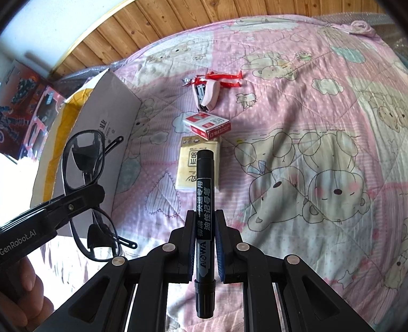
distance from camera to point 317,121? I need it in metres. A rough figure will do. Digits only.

0.20

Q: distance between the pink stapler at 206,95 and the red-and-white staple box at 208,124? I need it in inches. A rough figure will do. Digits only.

3

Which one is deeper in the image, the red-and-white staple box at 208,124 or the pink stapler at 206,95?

pink stapler

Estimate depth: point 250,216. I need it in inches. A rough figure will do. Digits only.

7

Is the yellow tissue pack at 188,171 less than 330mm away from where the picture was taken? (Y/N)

Y

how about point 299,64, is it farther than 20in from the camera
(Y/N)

N

